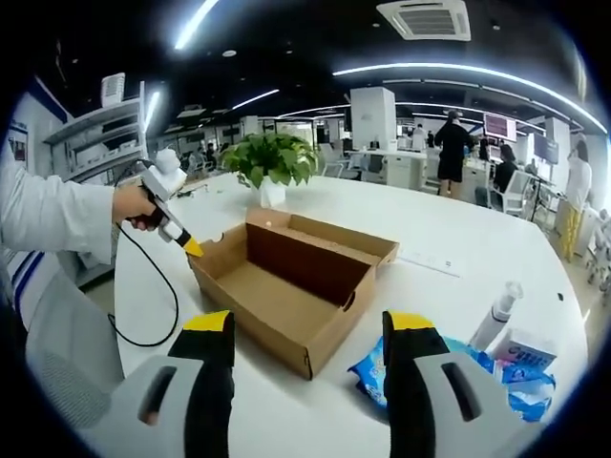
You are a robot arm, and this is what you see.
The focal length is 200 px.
Can you tell me whether the open brown cardboard shoe box @ (286,296) or the potted green plant @ (272,167) is closer to the camera? Answer in a sentence.
That would be the open brown cardboard shoe box.
Can you tell me whether the spot at pixel (341,176) or the spot at pixel (336,89) is closer to the camera? Answer in a sentence.
That would be the spot at pixel (341,176).
Can you tell me whether the spot at pixel (172,96) or the spot at pixel (398,307) is closer to the camera? Answer in a sentence.
That would be the spot at pixel (398,307).
Can you tell me whether the spot at pixel (226,72) or the spot at pixel (363,97) is closer to the camera? Answer in a sentence.
That would be the spot at pixel (226,72).
What depth would a depth sensor at the camera report for the spot at pixel (308,63)? Roughly is fine. Tell me briefly.
Estimated at 3.2 m.
